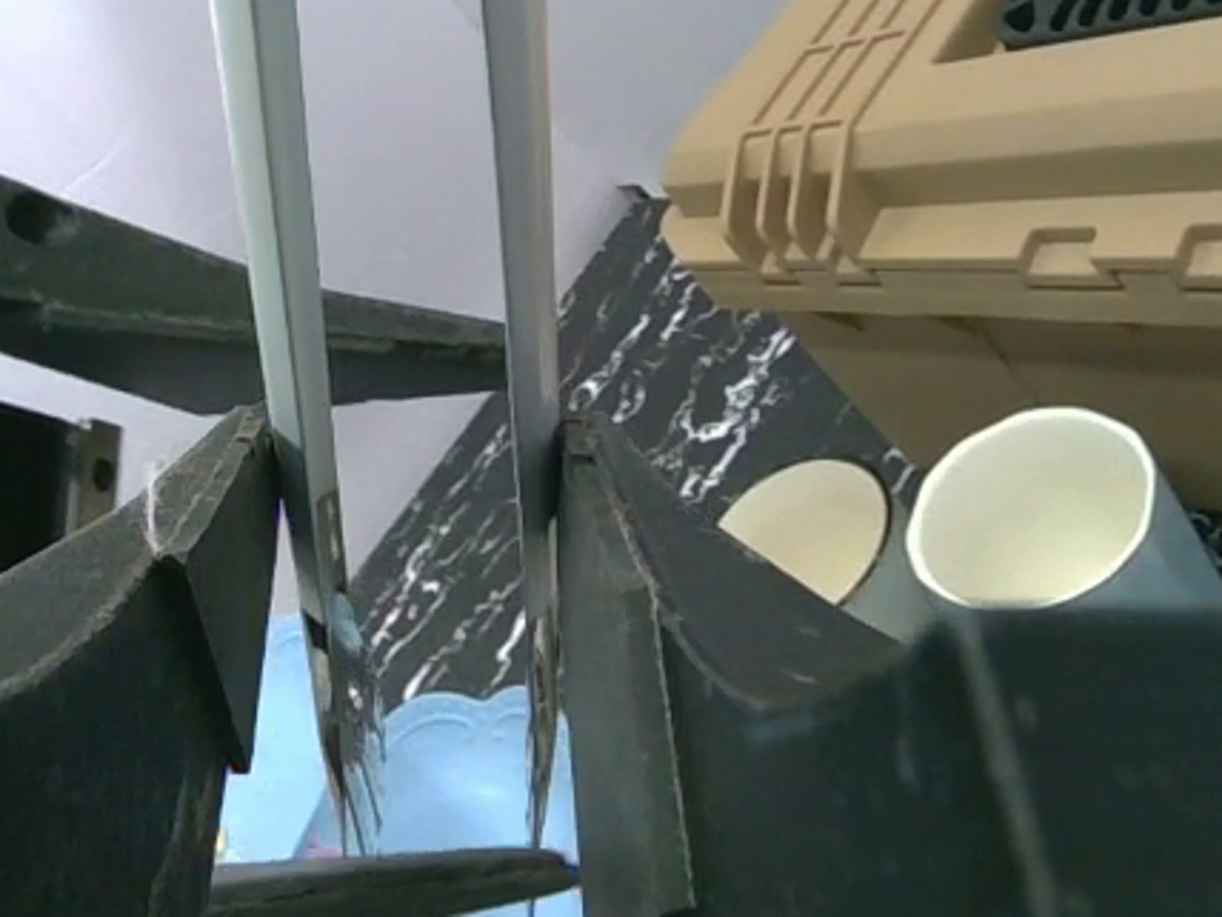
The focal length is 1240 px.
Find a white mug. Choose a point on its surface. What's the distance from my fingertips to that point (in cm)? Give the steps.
Where the fingertips would meet: pixel (416, 436), depth ≈ 14.9 cm
White mug: pixel (1046, 527), depth ≈ 39.3 cm
Forward = object depth − fingertip depth = 39.3 − 14.9 = 24.4 cm
Right of the fingertips ≈ 18.8 cm
Down from the fingertips ≈ 5.8 cm
Distance = √(forward² + right² + down²) = √(24.4² + 18.8² + 5.8²) = 31.3 cm
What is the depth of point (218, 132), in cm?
89.8
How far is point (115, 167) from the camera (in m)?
0.861
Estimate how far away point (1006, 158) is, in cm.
37.6
